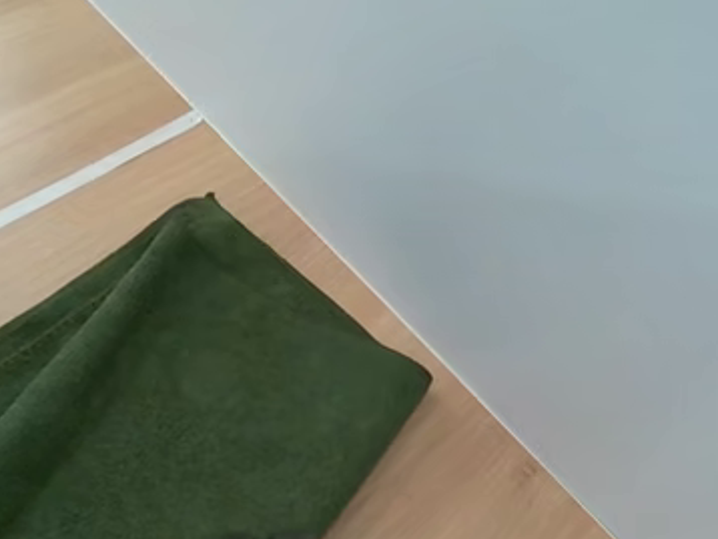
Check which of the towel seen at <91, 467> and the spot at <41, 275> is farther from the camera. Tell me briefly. The spot at <41, 275> lies farther out.
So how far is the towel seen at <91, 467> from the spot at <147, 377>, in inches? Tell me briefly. Roughly 2.4 inches in a straight line.
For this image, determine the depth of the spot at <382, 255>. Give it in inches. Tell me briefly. The spot at <382, 255> sits about 19.0 inches away.
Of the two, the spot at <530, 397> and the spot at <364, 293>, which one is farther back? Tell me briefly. The spot at <364, 293> is further away.
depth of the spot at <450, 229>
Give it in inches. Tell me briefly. About 16.3 inches.
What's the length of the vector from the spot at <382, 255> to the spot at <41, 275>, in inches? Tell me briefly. Around 8.3 inches.
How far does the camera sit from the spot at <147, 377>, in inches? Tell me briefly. Approximately 17.2 inches.
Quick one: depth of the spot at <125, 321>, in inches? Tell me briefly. Somewhere near 17.6 inches.
